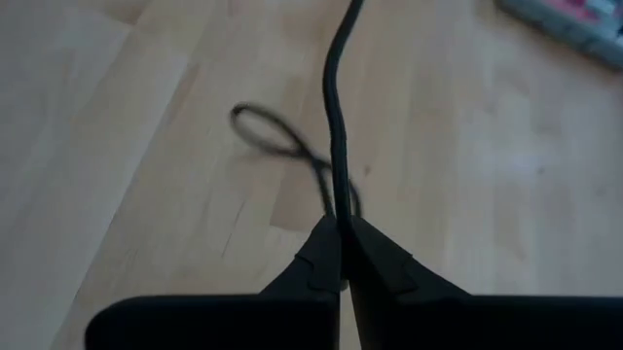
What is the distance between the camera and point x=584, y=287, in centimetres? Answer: It's roughly 25.9 centimetres from the lens.
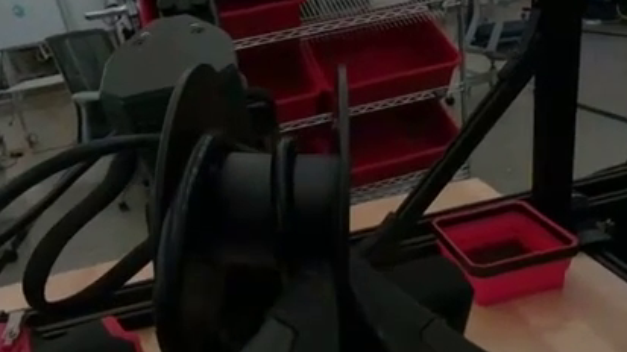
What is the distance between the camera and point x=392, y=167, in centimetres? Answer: It's roughly 192.0 centimetres from the lens.
